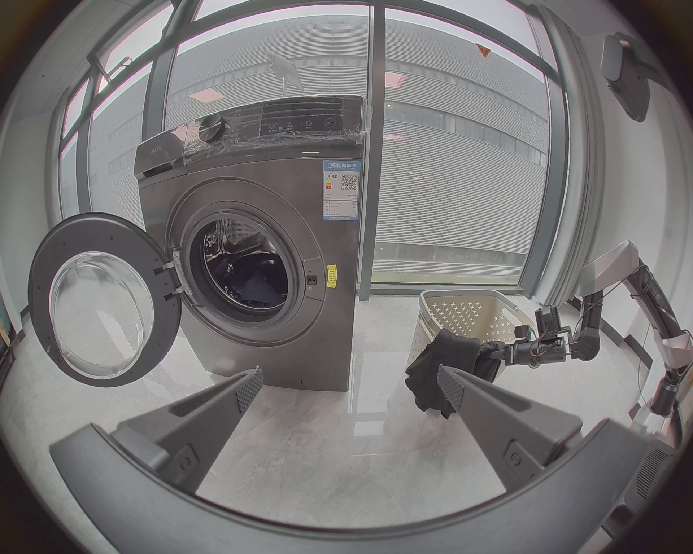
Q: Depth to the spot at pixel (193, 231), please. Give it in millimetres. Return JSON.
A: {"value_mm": 364}
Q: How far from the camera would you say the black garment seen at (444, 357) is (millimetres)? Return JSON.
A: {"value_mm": 405}
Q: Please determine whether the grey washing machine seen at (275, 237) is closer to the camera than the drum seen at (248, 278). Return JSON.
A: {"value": true}
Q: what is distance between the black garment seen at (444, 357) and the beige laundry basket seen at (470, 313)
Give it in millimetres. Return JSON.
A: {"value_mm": 374}
